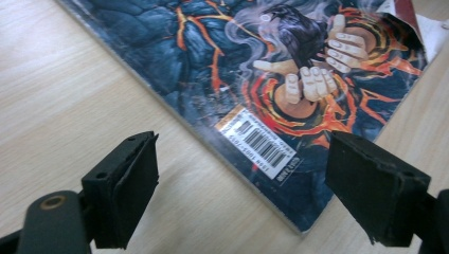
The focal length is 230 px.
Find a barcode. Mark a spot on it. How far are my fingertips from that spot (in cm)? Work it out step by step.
Where the fingertips would meet: pixel (244, 142), depth ≈ 11.4 cm
Barcode: pixel (259, 145), depth ≈ 12.2 cm
Forward = object depth − fingertip depth = 12.2 − 11.4 = 0.8 cm
Right of the fingertips ≈ 0.9 cm
Down from the fingertips ≈ 0.2 cm
Total distance = √(forward² + right² + down²) = √(0.8² + 0.9² + 0.2²) = 1.2 cm
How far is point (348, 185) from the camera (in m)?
0.080
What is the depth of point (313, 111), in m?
0.134
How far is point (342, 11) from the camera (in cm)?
17.0
